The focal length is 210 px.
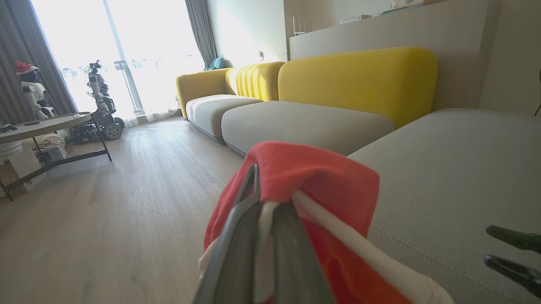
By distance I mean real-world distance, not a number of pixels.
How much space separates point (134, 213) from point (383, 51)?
5.486ft

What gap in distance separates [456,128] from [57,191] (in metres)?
2.509

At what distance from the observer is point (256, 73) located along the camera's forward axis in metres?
2.177

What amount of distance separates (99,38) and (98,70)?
68.1 centimetres

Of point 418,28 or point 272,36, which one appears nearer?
point 418,28

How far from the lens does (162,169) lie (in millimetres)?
1659

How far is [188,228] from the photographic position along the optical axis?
98.2cm

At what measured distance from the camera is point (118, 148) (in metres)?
2.365

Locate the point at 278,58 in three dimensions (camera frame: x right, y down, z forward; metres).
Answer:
(0.113, -1.005, 2.335)

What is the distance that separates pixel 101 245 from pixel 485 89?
2.200 meters

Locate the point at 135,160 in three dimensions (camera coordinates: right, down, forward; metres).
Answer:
(-1.257, 0.134, 1.922)

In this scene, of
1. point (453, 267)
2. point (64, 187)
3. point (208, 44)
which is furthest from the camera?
point (208, 44)

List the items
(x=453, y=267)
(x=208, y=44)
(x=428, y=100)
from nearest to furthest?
(x=453, y=267) → (x=428, y=100) → (x=208, y=44)

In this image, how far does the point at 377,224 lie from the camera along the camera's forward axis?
0.425 meters

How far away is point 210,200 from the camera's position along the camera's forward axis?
46.04 inches

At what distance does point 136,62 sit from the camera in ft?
10.895

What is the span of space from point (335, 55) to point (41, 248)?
78.68 inches

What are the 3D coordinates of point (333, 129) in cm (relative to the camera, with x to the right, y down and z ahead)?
(29.8, -7.7, 94.5)

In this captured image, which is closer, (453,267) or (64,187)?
(453,267)

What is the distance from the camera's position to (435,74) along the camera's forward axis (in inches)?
43.61

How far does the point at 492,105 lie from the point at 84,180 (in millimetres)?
2899

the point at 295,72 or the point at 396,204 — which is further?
the point at 295,72

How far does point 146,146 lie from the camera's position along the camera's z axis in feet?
7.499
